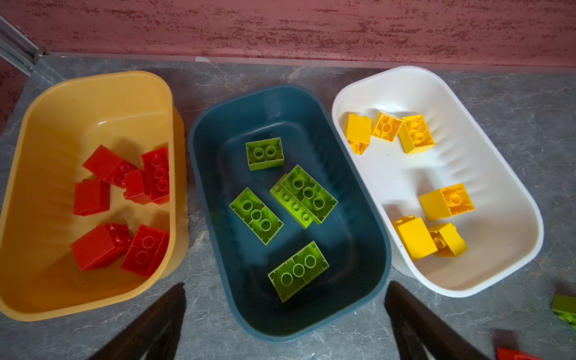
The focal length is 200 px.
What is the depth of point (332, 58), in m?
0.374
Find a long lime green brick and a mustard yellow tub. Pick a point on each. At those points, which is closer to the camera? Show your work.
Long lime green brick: at (292, 275), depth ≈ 23.0 cm
Mustard yellow tub: at (115, 110), depth ≈ 29.0 cm
Compare the depths: 23.0 < 29.0
Closer to the camera: long lime green brick
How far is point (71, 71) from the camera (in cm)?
33.2
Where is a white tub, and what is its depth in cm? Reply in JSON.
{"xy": [501, 230], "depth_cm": 23.9}
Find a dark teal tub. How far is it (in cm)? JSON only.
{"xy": [283, 111], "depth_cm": 28.7}
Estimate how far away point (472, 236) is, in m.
0.262
